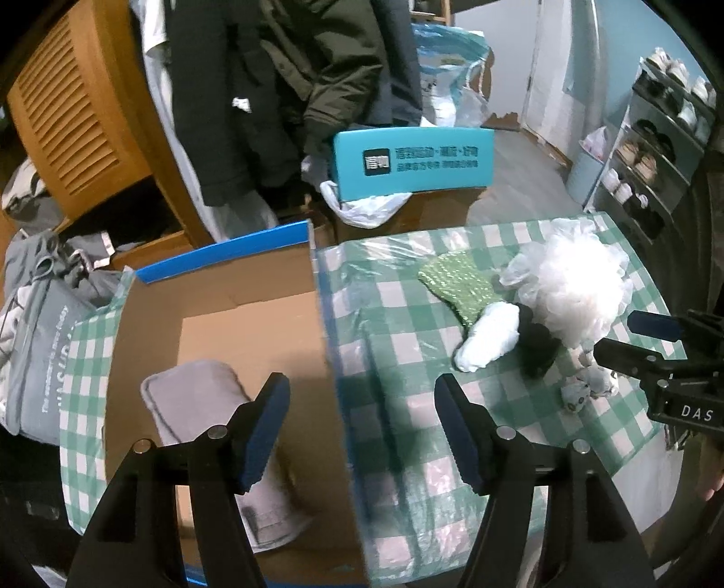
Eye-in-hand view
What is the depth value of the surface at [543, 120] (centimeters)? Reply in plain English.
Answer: Around 116.7 centimetres.
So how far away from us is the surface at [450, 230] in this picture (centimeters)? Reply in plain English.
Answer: The camera is 36.2 centimetres from the surface at [450, 230].
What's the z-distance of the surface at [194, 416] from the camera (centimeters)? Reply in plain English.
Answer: 21.2 centimetres from the camera.
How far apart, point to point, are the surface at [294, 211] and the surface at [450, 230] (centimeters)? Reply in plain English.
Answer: About 57.4 centimetres apart.
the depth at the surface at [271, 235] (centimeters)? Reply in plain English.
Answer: The surface at [271, 235] sits about 24.4 centimetres away.
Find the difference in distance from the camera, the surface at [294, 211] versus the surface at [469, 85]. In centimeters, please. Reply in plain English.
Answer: The gap is 41.3 centimetres.
